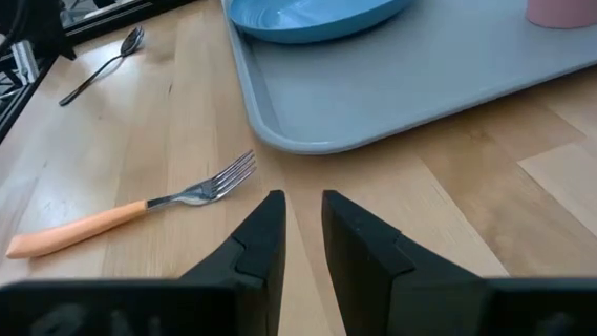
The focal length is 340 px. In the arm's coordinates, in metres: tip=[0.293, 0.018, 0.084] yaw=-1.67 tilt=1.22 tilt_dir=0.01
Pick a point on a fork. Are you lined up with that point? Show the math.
Fork: at (127, 213)
Going straight down, the gripper lands at: (355, 328)
Error right in the image ≈ -0.156 m
Error up in the image ≈ 0.092 m
Image right, in the arm's axes = (cos(yaw), sin(yaw)) = (cos(-1.67), sin(-1.67)) = (-0.099, -0.995)
Image up, in the arm's axes = (-sin(yaw), cos(yaw)) = (0.995, -0.099)
Move = error right × image right + error up × image up = -0.156 × (-0.099, -0.995) + 0.092 × (0.995, -0.099) = (0.107, 0.146) m
Goal = tip + move = (0.293, 0.018) + (0.107, 0.146) = (0.400, 0.164) m
Length of the move = √(0.107² + 0.146²) = 0.181 m
Lined up (within 0.02 m)? 0.181 ≥ 0.02, so no
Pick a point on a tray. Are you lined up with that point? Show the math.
Tray: at (445, 74)
Going straight down, the gripper lands at: (355, 328)
Error right in the image ≈ 0.110 m
Error up in the image ≈ 0.190 m
Image right, in the arm's axes = (cos(yaw), sin(yaw)) = (cos(-1.67), sin(-1.67)) = (-0.099, -0.995)
Image up, in the arm's axes = (-sin(yaw), cos(yaw)) = (0.995, -0.099)
Move = error right × image right + error up × image up = 0.110 × (-0.099, -0.995) + 0.190 × (0.995, -0.099) = (0.178, -0.128) m
Goal = tip + move = (0.293, 0.018) + (0.178, -0.128) = (0.471, -0.110) m
Length of the move = √(0.178² + (-0.128)²) = 0.219 m
Lined up (within 0.02 m)? 0.219 ≥ 0.02, so no
